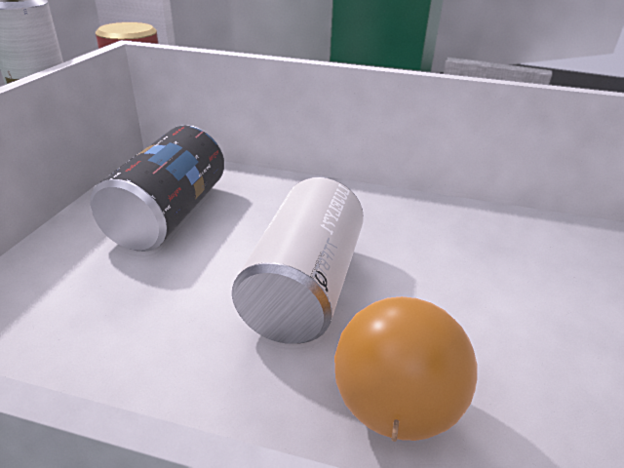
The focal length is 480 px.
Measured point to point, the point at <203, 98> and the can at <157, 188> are 17.0 centimeters apart.
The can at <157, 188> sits 37.0 centimeters from the camera.
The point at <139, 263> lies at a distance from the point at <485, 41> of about 416.0 centimeters.
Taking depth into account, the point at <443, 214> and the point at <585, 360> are 18.4 centimeters apart.
